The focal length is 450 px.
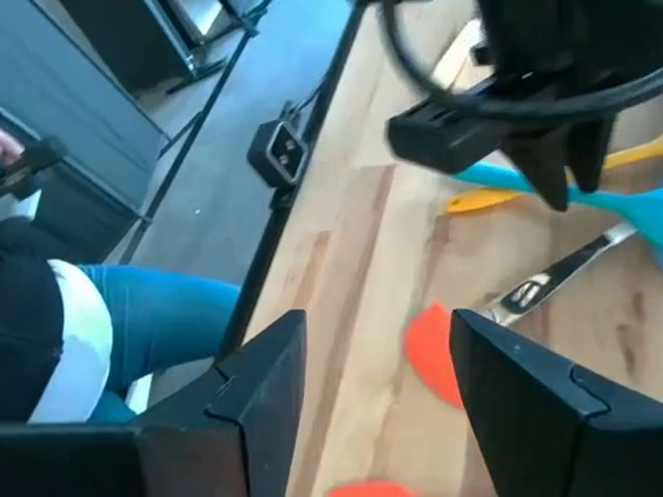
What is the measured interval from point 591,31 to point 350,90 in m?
0.319

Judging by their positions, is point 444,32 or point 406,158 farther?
point 444,32

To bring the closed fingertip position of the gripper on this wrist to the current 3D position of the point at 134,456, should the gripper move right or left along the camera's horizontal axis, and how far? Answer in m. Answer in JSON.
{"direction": "left", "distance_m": 0.029}

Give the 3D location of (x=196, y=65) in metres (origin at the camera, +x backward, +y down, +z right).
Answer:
(-2.875, -1.170, -0.860)

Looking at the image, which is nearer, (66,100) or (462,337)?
(462,337)

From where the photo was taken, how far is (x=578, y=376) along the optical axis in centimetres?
6.9

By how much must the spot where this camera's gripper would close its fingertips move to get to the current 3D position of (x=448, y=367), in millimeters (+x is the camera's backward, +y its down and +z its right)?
(-162, 54, 58)

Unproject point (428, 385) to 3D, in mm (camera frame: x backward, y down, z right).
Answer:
(-276, 85, 60)

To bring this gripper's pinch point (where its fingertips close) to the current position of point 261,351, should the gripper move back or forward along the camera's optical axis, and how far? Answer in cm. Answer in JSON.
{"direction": "back", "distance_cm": 2.8}

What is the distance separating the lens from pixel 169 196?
217.0cm

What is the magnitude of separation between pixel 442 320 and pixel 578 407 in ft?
0.763

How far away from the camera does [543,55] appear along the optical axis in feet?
0.655

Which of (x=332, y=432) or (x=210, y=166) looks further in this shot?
(x=210, y=166)

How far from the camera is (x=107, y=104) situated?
6.954ft

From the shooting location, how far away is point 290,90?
216.4 cm

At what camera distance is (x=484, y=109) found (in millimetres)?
185

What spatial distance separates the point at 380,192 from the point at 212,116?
2.230 meters

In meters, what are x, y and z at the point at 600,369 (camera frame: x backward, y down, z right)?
(-0.240, 0.066, 0.147)

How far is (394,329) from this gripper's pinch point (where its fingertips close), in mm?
205

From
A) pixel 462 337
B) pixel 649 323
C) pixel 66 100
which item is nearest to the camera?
pixel 462 337

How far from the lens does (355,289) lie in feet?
1.117

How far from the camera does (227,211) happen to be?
1887 mm

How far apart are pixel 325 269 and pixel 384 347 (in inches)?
3.46

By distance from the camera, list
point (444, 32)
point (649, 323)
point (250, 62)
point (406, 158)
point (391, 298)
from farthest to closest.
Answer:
point (250, 62) > point (444, 32) > point (391, 298) > point (649, 323) > point (406, 158)

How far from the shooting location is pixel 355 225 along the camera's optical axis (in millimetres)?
374

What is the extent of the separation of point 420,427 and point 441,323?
0.212 ft

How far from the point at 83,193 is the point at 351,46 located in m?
1.800
